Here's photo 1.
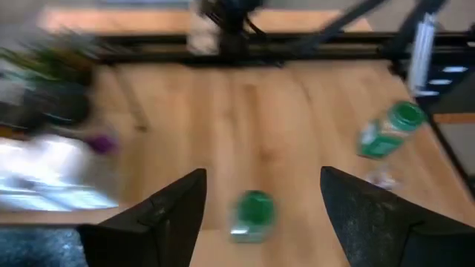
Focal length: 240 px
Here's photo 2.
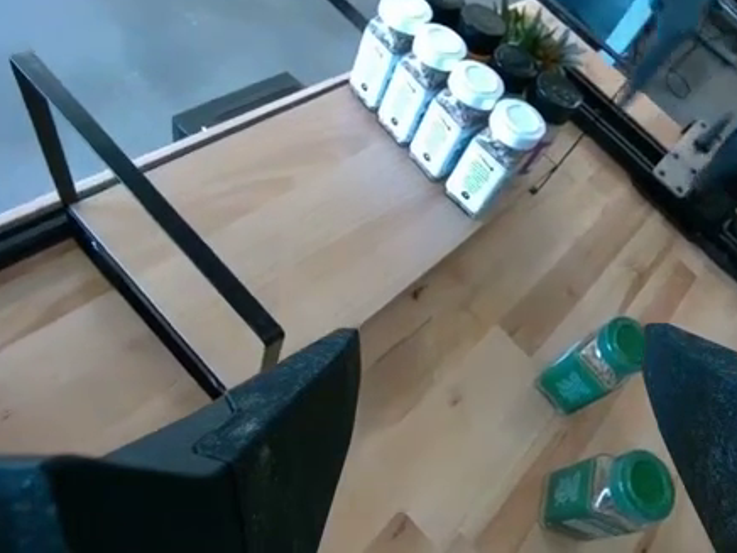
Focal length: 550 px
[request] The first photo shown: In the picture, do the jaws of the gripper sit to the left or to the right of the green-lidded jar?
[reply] left
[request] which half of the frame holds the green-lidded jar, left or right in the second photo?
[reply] right
